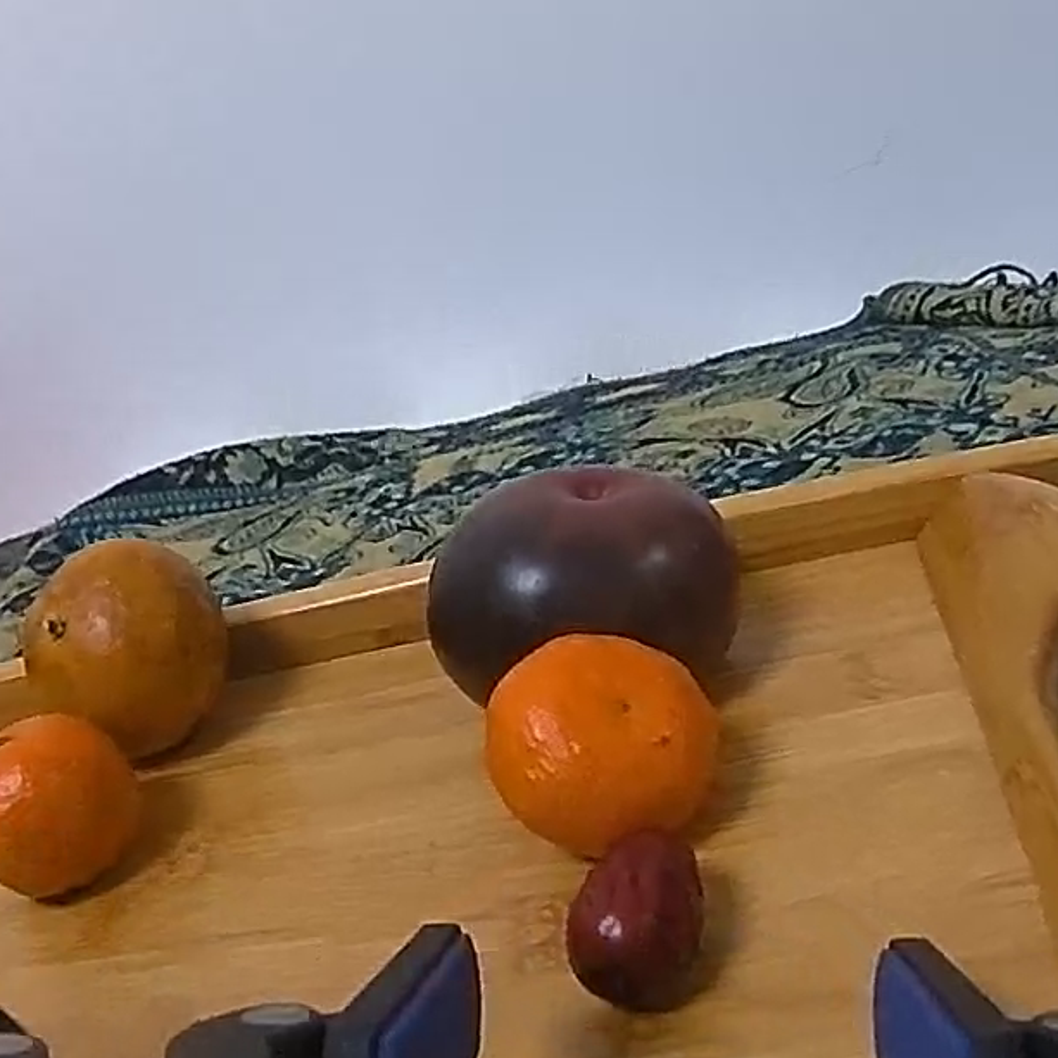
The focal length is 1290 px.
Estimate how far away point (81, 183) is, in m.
0.61
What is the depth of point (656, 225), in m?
0.64
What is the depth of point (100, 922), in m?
0.25
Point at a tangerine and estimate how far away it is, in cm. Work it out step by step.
Location: (594, 724)
Edges: (485, 746), (717, 746)
Apparent size = 717 - 485 = 232 px
Real size ≈ 4.0 cm
Depth = focal length × real size / apparent size = 1290 × 4.0 / 232 = 22.2 cm
